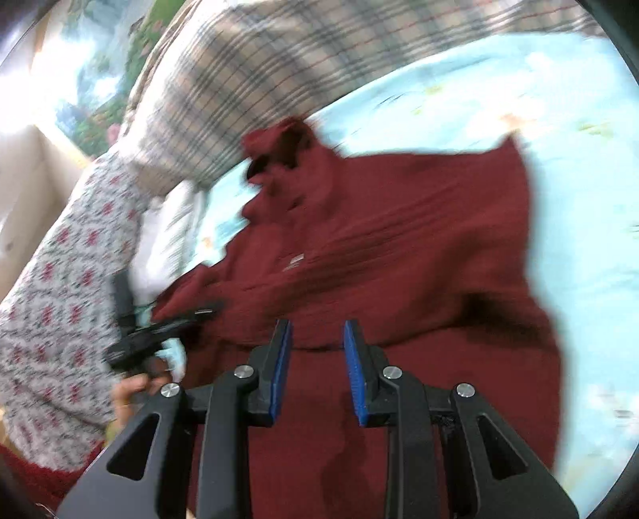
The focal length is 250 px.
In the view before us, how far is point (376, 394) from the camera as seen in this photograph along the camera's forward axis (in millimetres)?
72

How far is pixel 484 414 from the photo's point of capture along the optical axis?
0.172 ft

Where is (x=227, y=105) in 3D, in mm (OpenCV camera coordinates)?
(-181, -321, 403)

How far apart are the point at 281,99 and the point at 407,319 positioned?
43.2cm

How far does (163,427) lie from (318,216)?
0.284m

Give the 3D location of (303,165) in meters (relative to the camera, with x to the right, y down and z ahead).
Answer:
(-0.020, -0.152, 0.358)

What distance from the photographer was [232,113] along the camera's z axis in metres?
0.422

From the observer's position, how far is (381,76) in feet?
1.012

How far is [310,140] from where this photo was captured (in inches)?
13.72

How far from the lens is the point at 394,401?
0.221 ft

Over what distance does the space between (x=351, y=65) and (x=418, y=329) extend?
1.322ft

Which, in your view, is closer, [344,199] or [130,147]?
[344,199]

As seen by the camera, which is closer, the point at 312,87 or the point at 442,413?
the point at 442,413

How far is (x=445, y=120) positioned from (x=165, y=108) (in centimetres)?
56.2

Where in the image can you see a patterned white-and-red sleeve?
(60, 300)

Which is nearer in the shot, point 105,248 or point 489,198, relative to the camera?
point 489,198

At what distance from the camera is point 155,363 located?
0.206 meters

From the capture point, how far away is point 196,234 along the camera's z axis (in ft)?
1.950
